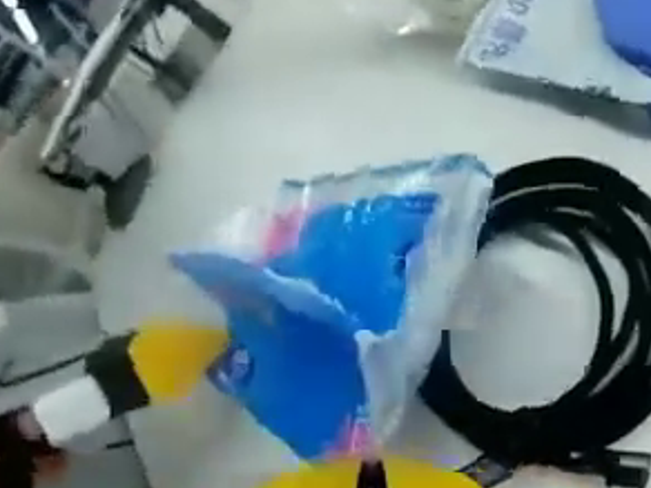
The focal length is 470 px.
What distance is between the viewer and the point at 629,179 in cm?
13.3

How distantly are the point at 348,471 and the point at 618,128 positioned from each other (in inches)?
6.16

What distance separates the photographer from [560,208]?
0.495 feet

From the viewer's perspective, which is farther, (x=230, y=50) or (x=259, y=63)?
(x=230, y=50)

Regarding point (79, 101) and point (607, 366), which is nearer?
point (607, 366)

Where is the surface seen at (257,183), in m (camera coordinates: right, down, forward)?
(-0.050, -0.044, 0.340)

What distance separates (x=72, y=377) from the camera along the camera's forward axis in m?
0.180

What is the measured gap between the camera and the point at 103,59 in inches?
20.36

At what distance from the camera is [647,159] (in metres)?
0.140

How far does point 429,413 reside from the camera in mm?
163

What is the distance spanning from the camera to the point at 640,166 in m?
0.141

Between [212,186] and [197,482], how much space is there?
0.247 metres

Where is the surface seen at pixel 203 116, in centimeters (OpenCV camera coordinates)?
(-14.1, -14.5, 51.6)

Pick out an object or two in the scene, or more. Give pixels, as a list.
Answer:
- coiled black cable (580, 328)

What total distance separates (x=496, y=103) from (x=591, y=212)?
8.8 cm

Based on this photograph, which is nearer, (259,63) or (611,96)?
(611,96)

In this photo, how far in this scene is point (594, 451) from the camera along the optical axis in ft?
0.341

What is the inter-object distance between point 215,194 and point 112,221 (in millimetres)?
266
